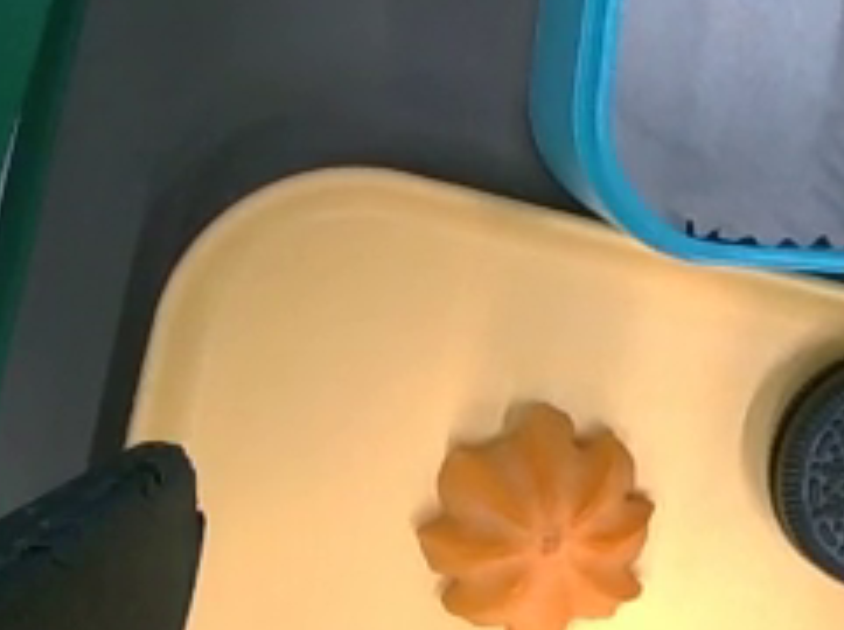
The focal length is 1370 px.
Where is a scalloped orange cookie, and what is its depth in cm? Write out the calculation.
Position in the image: (534, 526)
Edge pixels: (440, 585), (636, 470)
Apparent size = √((636 − 440)² + (585 − 470)²) = 227 px
Physical size ≈ 4.2 cm
Distance from the camera = focal length × physical size ÷ apparent size = 1370 × 4.2 ÷ 227 = 25.3 cm
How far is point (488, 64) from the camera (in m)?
0.241
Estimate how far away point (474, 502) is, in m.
0.247
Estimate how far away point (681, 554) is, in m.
0.261
